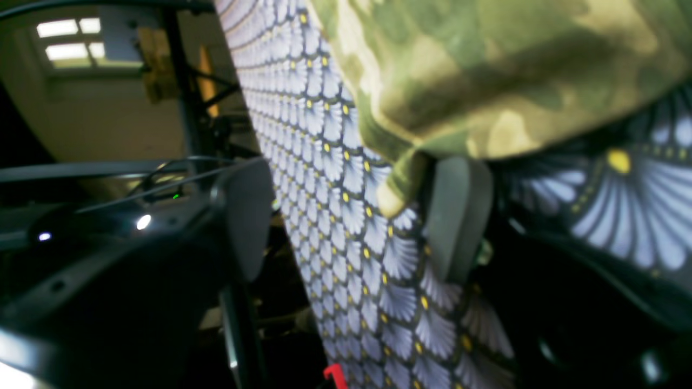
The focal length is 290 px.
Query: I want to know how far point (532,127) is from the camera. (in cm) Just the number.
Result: 8.2
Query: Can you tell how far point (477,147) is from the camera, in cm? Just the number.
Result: 9.8
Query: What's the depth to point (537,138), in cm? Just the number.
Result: 8.1
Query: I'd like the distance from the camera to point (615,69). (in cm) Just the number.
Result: 6.4
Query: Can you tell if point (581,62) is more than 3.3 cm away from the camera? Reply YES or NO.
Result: YES
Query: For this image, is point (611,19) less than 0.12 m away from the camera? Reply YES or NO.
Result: YES
